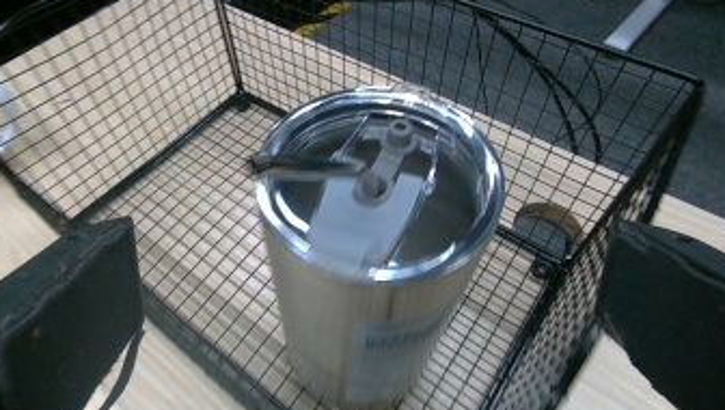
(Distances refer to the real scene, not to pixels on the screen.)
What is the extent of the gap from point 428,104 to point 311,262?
3.17 inches

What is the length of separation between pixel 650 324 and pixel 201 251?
30.7 centimetres

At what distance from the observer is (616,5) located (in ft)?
5.354

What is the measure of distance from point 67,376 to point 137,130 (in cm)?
39.9

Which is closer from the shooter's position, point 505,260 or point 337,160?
point 337,160

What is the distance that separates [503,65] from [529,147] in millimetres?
1105

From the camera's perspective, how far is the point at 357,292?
0.503 feet

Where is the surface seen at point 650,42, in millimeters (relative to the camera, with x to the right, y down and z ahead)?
(892, -508, 1524)

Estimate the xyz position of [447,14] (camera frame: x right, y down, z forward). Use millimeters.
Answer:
(285, -648, 1609)

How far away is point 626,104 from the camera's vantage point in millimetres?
1326

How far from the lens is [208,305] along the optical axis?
12.23 inches

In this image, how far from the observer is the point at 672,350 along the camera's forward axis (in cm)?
7.4

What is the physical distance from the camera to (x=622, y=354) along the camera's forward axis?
30.8 cm

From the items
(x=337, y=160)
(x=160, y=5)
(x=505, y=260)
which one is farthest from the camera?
(x=160, y=5)

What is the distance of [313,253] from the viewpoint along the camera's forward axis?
0.484 ft

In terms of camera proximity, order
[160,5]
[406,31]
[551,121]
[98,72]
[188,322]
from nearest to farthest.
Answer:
1. [188,322]
2. [98,72]
3. [160,5]
4. [551,121]
5. [406,31]

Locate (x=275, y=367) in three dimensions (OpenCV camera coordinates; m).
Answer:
(-0.054, 0.101, 0.286)

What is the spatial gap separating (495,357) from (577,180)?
0.170m

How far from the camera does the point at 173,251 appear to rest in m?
0.336

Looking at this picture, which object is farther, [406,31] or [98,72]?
[406,31]

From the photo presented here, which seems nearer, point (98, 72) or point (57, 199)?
point (57, 199)

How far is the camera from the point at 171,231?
0.346 metres

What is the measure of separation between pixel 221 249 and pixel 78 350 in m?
0.282
